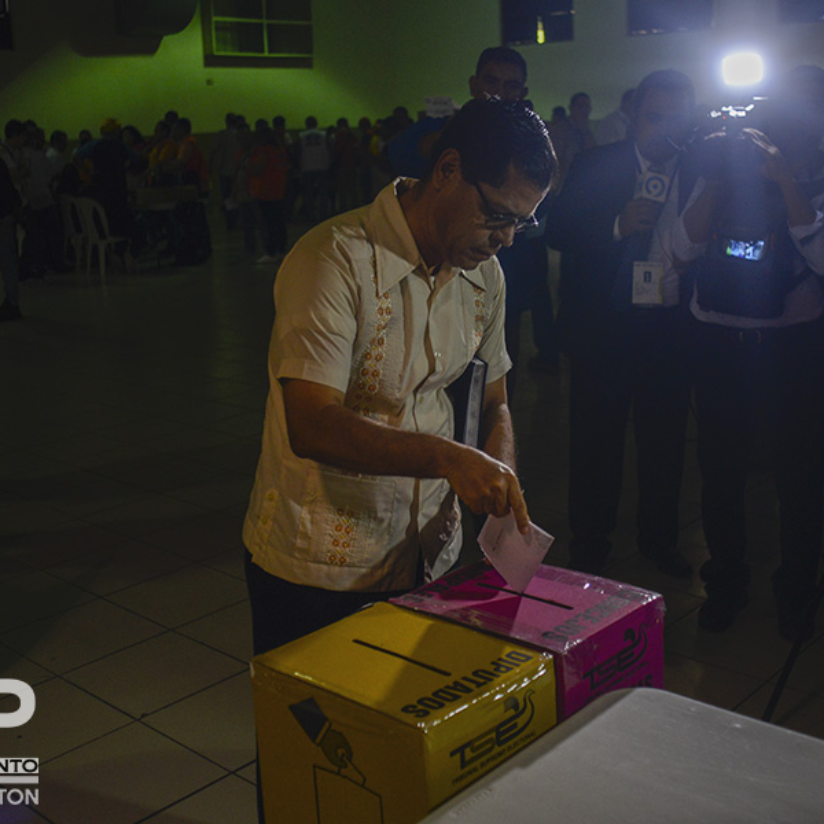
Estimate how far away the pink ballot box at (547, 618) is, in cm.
133.2
